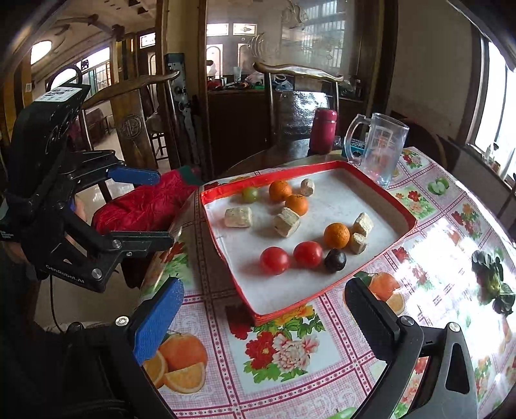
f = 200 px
[request] 7 cm: is the rough pale chunk at <285, 223> wider than that? Write 1 for yes and 0 for no.
[reply] 0
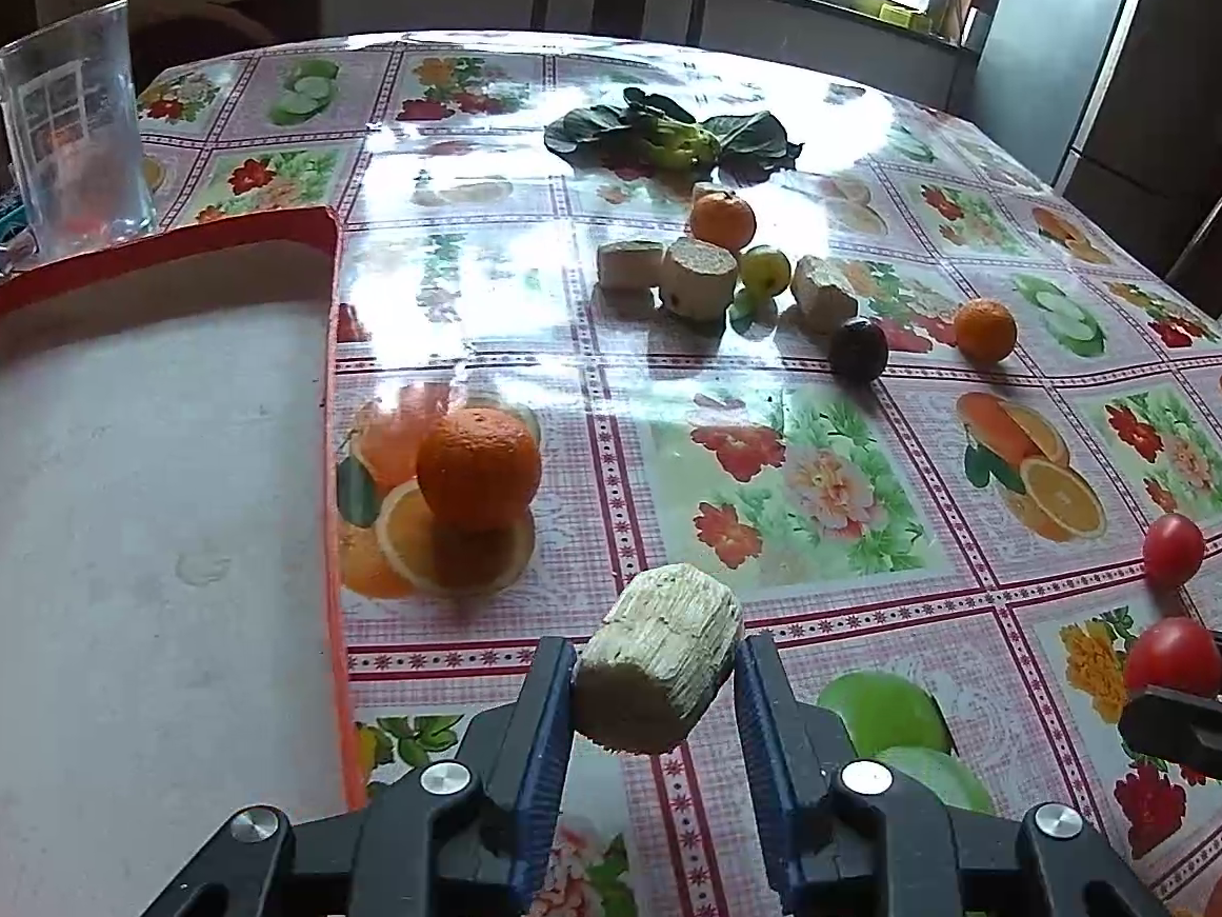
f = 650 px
[request] 1 cm: is the orange at <477, 464> wider than that? Write 1 for yes and 0 for no.
[reply] 1
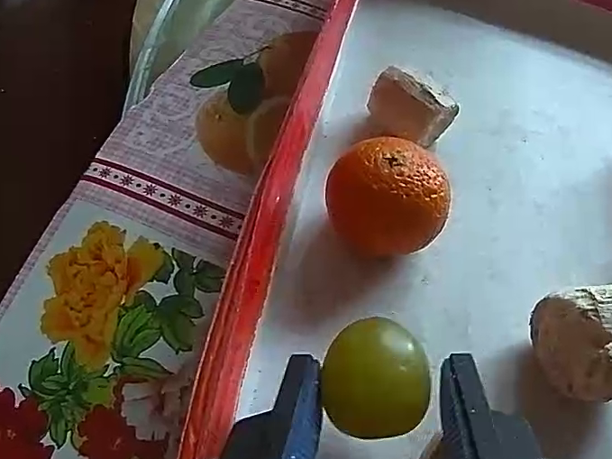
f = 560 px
[request] 7 cm: is the real orange at <388, 195> wider than that? Write 1 for yes and 0 for no.
[reply] 0
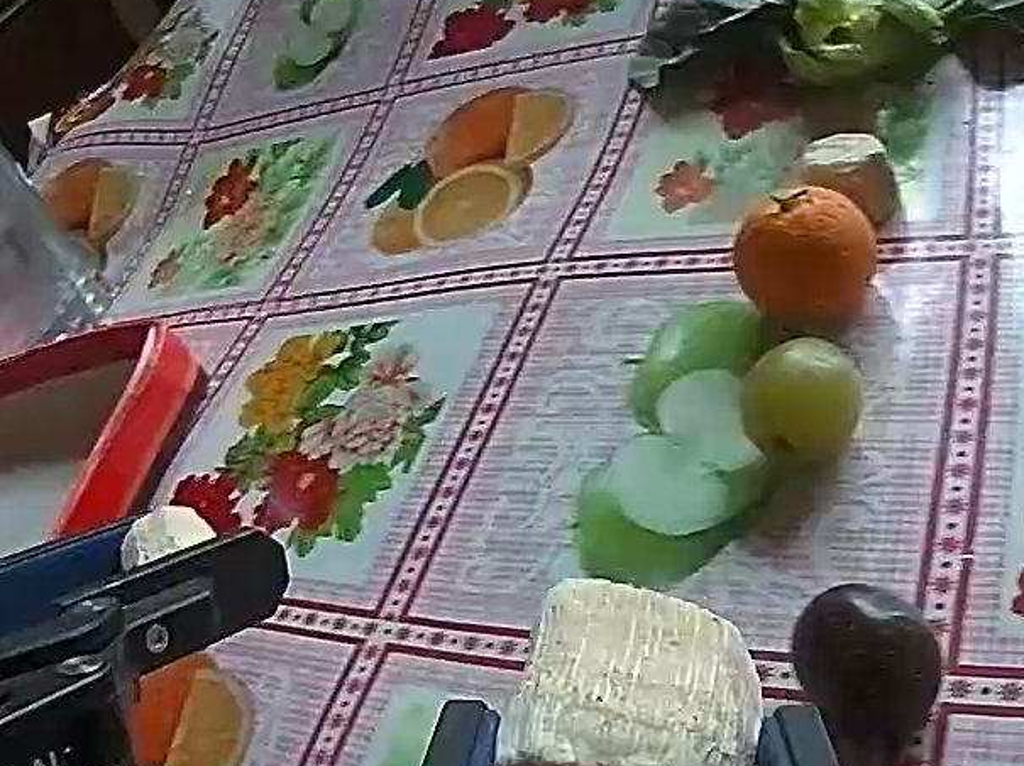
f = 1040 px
[request] 1 cm: is the green fruit at <798, 394> wider than that? Write 1 for yes and 0 for no.
[reply] 1
